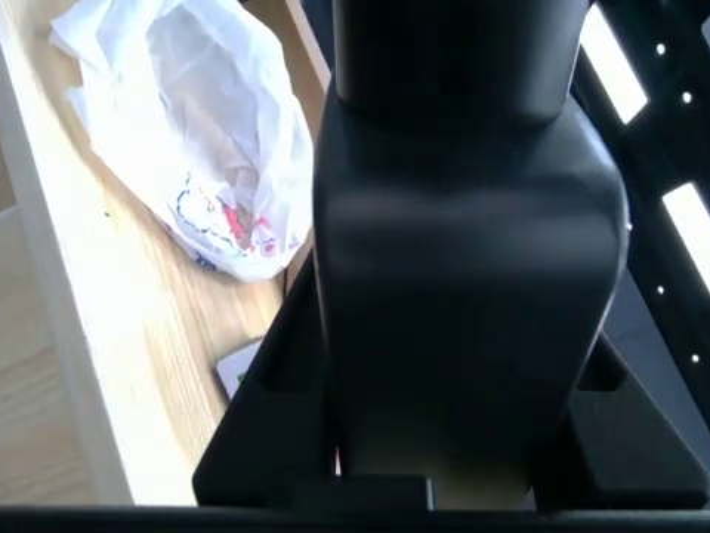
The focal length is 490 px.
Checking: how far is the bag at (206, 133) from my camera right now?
Estimated at 24.5in.
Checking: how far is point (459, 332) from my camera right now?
Estimated at 2.4in.
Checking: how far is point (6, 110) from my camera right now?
Estimated at 12.6in.
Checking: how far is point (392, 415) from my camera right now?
Estimated at 2.8in.
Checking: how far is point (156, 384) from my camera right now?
Estimated at 13.5in.
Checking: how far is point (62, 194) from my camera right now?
Estimated at 13.3in.
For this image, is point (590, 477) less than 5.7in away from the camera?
yes
